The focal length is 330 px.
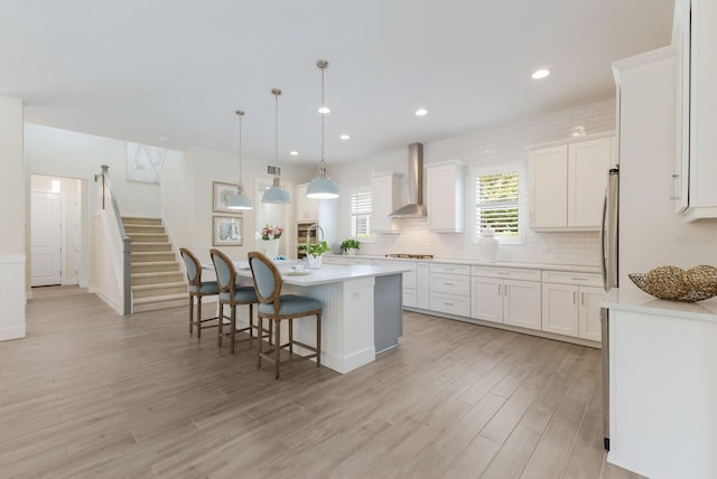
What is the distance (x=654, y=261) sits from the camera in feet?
6.80

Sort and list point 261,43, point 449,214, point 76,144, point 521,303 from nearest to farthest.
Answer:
point 261,43
point 521,303
point 449,214
point 76,144

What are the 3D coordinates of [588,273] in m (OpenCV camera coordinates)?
(2.55, 0.38, 3.63)

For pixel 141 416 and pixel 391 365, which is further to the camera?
pixel 391 365

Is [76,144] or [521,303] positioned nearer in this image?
[521,303]

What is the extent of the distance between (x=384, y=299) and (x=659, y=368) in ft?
7.29

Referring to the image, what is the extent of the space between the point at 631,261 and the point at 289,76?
3.34 metres

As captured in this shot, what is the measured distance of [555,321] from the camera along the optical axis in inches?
152

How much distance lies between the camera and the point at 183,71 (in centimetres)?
329

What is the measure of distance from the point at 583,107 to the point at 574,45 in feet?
5.50

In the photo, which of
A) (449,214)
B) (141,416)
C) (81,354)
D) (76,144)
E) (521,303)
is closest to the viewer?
(141,416)

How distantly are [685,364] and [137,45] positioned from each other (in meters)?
4.37

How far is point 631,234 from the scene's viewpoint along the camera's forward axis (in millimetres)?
2133

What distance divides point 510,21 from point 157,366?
14.0ft

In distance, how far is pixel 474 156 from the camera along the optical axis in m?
5.23

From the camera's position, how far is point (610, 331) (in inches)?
70.6

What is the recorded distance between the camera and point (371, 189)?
6.51m

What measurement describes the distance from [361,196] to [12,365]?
18.2ft

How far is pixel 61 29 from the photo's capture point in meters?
2.63

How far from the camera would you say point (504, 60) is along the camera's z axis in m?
3.09

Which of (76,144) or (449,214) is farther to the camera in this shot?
(76,144)

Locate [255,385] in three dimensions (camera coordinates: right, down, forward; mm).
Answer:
(-849, 1211, 2719)

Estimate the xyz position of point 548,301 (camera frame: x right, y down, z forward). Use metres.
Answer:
(2.27, 0.74, 3.92)
